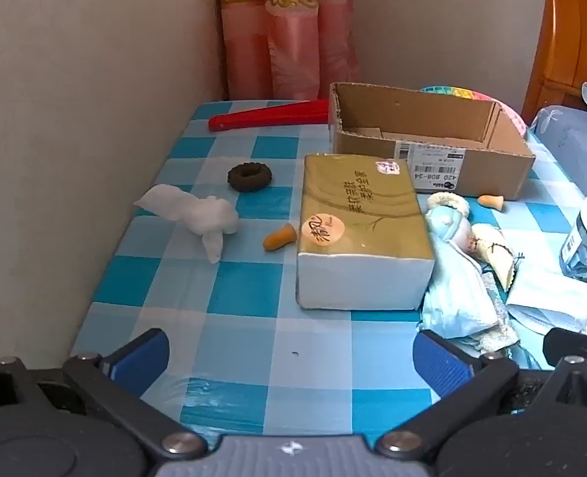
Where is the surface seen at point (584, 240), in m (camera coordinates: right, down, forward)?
(0.269, 0.000, 0.269)

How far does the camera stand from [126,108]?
0.338 metres

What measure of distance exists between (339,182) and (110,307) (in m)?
0.218

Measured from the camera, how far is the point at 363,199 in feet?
0.933

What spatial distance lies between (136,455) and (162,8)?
48.1 centimetres

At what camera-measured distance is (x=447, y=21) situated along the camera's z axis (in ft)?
3.307

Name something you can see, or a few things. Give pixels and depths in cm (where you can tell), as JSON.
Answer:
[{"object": "dark ring", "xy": [250, 178]}, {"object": "crumpled white tissue", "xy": [196, 216], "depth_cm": 31.8}]

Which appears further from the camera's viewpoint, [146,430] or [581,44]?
[581,44]

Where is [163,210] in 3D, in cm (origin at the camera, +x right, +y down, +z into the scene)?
(-11.9, -2.6, 32.7)

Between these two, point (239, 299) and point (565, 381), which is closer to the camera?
point (565, 381)

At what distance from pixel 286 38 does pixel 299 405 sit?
554 millimetres

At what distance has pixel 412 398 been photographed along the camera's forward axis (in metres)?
0.227

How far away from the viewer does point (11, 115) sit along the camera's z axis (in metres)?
0.179

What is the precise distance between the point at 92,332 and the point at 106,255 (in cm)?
8.2

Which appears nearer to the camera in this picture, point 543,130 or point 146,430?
point 146,430

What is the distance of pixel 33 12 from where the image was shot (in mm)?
173

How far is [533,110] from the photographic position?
1.004 m

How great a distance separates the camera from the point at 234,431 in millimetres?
213
